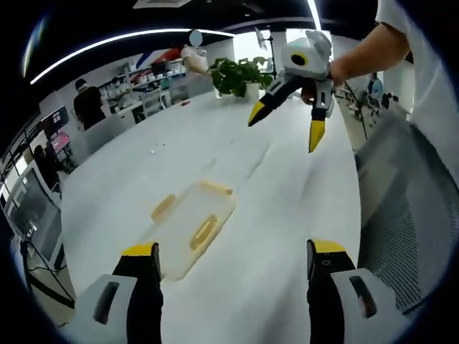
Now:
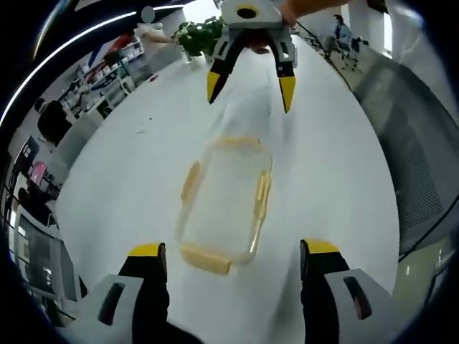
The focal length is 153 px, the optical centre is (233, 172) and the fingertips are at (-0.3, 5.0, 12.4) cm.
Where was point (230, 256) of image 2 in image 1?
[168, 271]
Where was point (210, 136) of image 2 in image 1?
[199, 176]
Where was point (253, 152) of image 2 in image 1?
[219, 199]
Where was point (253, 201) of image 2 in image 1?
[191, 237]
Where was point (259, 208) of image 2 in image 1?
[197, 244]
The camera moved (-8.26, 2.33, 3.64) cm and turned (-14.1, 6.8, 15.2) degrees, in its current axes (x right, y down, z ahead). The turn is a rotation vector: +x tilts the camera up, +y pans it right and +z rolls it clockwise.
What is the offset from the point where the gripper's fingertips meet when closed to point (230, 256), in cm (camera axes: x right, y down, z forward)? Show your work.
In image 1: (168, 271)
Lens distortion: too large to triangulate
Estimated depth ≈ 16.4 cm
Right of the camera ≈ -0.3 cm
Down from the camera ≈ 10.0 cm
Offset = (right, down, depth) - fingertips = (-0.3, 10.0, 16.4) - (-0.3, 5.0, 12.4) = (0.0, 5.0, 4.0) cm
Between the fingers? no
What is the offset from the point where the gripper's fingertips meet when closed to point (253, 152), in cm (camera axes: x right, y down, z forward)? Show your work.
In image 1: (219, 199)
Lens distortion: small
With the camera's turn undone = (219, 199) rotated by (14.1, -6.8, -15.2) degrees = (204, 167)
Disparity in x = 204 - 253 = -49 px
Pixels from centre = 204 - 233 = -29 px
Depth = (focal length × move right - pixels from centre × move ahead) / disparity = (153 × (-8.26) - (-29) × 3.64) / (-49) = (-1263.78 - (-105.56)) / (-49) = -1158.22 / (-49) = 23.6 cm
Right of the camera = (x - centre x) × depth / focal length = (253 - 233) × 23.6 / 153 = 3.1 cm
Down from the camera = (y - centre y) × depth / focal length = (152 - 172) × 23.6 / 153 = -3.1 cm
Offset = (right, down, depth) - fingertips = (3.1, -3.1, 23.6) - (-0.3, 5.0, 12.4) = (3.4, -8.1, 11.2) cm
Between the fingers? no
